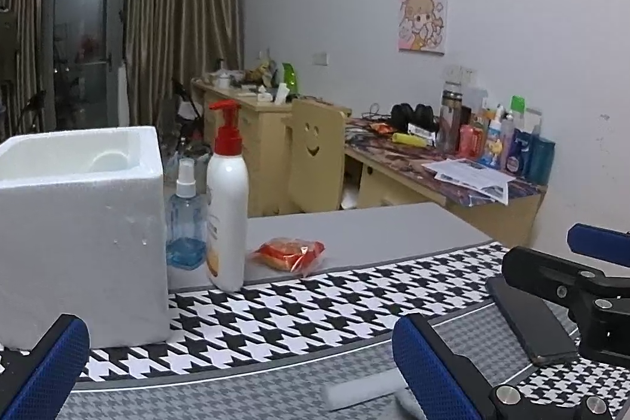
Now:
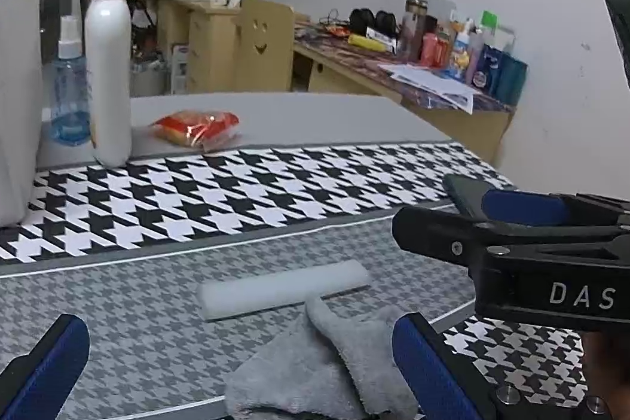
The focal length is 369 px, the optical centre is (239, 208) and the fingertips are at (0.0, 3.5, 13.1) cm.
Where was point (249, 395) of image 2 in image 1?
out of view
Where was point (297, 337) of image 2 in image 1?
[391, 416]
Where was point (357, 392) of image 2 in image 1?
out of view
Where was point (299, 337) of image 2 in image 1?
[393, 416]
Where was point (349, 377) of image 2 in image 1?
out of view
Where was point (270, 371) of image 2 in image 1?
out of view
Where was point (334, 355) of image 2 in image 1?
out of view
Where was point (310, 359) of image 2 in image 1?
out of view
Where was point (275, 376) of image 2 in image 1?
out of view
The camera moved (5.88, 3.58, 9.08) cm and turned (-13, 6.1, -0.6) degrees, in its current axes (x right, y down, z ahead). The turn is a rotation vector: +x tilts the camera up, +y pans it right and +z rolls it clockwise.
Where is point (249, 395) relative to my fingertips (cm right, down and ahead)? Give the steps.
In image 1: out of view, so can't triangulate
Depth by eye ≈ 14.3 cm
Right of the camera ≈ 0.4 cm
Down from the camera ≈ 7.9 cm
From the fingertips = (right, down, depth) - fingertips = (0.4, 7.9, 14.3) - (0.0, 3.5, 13.1) = (0.4, 4.4, 1.2) cm
Is that point where the fingertips would close? no
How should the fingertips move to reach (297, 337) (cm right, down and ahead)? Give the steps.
In image 1: (391, 416)
Lens distortion: too large to triangulate
Depth by eye ≈ 18.6 cm
Right of the camera ≈ 3.1 cm
Down from the camera ≈ 6.8 cm
From the fingertips = (right, down, depth) - fingertips = (3.1, 6.8, 18.6) - (0.0, 3.5, 13.1) = (3.1, 3.3, 5.5) cm
Is that point where the fingertips would close? no
